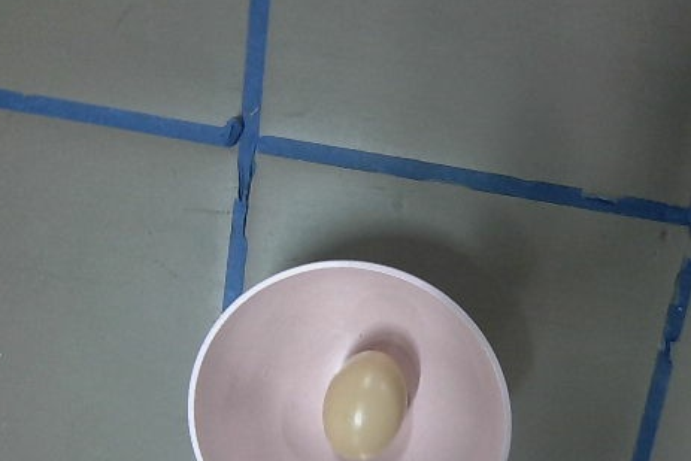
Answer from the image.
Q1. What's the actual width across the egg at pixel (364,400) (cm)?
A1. approximately 4.1 cm

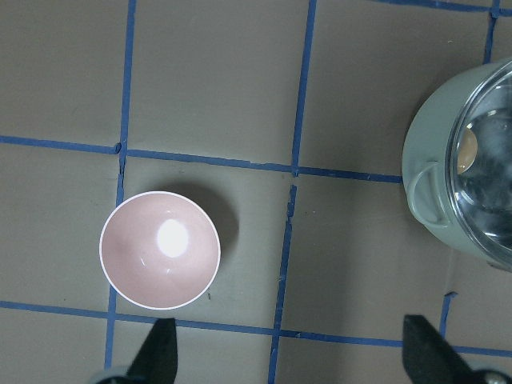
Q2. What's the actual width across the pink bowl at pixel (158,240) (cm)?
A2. approximately 14.7 cm

